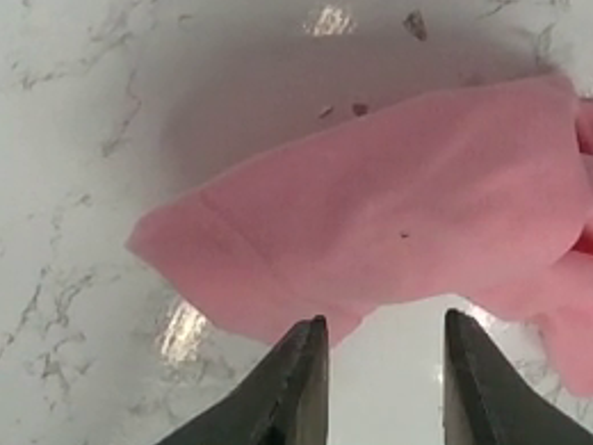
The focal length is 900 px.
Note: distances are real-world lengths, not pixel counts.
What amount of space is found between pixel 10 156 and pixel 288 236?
0.095 metres

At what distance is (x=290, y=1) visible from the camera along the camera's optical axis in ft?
0.929

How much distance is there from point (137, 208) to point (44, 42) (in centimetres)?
6.1

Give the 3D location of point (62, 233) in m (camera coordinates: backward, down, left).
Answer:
(-0.300, 0.004, 0.075)

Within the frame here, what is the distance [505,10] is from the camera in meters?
0.300

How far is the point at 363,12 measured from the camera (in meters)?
0.290

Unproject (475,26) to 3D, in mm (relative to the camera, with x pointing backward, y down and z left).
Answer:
(-300, -67, -61)

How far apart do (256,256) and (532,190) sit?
86 mm

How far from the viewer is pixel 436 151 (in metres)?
0.260

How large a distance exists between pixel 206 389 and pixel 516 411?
0.815ft

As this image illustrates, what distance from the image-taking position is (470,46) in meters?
0.303

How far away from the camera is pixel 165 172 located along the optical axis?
0.299 m

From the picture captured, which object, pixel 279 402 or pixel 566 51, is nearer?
pixel 279 402

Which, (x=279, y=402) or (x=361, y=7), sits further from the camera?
(x=361, y=7)

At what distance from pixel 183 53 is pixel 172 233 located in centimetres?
6.6

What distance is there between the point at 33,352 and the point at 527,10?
0.678 ft

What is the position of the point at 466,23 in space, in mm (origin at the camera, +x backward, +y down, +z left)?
(-299, -67, -58)

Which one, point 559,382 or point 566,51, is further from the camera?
point 559,382

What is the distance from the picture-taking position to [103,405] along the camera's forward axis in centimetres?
33.2

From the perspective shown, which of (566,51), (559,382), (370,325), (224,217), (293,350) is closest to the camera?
(293,350)

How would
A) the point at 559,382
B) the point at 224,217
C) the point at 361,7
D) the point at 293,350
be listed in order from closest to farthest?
the point at 293,350
the point at 224,217
the point at 361,7
the point at 559,382

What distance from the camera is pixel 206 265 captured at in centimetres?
25.1

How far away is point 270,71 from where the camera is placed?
0.957ft
